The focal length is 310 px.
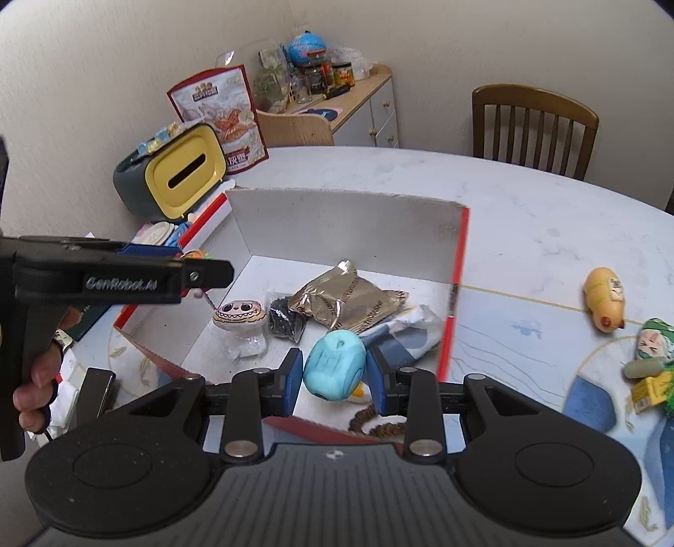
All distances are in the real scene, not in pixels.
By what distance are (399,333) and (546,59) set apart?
3.602 ft

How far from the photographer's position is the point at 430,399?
78mm

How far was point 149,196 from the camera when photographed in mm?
449

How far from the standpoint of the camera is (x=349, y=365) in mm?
131

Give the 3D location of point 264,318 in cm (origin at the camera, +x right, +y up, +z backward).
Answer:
(-6.6, -3.6, -29.4)

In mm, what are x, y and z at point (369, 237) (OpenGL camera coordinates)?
(37, 46, -330)

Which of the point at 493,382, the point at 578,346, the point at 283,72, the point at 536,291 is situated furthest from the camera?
the point at 283,72

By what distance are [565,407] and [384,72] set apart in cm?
112.4

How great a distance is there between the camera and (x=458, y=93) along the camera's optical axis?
3.021 feet

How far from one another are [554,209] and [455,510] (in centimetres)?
48.9

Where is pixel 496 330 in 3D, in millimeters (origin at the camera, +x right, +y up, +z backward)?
(165, -51, -288)

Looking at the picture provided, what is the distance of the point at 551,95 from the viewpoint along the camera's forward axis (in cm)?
68.4

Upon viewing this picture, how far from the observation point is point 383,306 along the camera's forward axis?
0.305m

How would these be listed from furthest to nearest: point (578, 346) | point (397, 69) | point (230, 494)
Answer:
point (397, 69) → point (578, 346) → point (230, 494)

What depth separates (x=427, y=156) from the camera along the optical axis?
0.531m

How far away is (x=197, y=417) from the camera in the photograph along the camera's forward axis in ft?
0.239

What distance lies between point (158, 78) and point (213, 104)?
0.203 meters

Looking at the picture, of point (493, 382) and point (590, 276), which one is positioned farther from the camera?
point (590, 276)

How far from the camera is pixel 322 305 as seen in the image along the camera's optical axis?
0.303 metres

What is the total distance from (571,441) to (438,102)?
1.207 metres

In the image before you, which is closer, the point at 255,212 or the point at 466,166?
the point at 255,212

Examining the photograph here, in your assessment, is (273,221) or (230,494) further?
(273,221)

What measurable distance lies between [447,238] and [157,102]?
0.675 m
